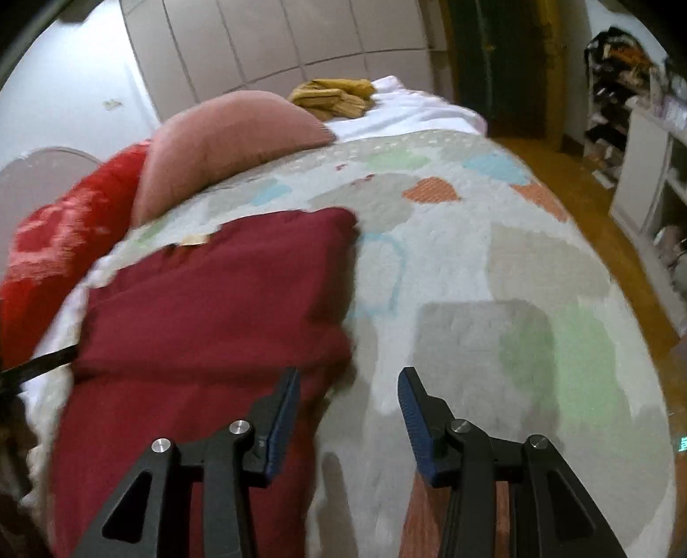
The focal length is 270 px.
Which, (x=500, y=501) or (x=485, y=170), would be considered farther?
(x=485, y=170)

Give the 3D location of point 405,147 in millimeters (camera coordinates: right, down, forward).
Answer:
(99, -213, 394)

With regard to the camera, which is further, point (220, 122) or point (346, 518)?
point (220, 122)

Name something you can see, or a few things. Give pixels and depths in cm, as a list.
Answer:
- garment (219, 302): 20.1 cm
- yellow cloth (334, 96): 62.8 cm
- quilt (497, 280): 17.8 cm

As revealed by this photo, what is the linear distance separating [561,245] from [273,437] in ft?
0.870

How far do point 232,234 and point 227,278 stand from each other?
10.3cm

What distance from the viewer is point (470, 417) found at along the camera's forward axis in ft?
0.394

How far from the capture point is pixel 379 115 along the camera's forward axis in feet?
1.918

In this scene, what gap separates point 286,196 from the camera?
0.345 meters

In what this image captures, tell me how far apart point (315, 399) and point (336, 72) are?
2.000 meters

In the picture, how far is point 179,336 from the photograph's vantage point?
189mm

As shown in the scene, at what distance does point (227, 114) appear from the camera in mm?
419

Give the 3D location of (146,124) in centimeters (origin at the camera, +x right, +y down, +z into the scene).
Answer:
(-156.9, -130.4, 151.2)

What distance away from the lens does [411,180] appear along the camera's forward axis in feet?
0.974

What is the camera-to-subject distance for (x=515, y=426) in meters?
0.109

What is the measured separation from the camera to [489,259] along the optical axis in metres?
0.194

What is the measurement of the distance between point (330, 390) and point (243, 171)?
459 mm

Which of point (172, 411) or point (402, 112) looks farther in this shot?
point (402, 112)
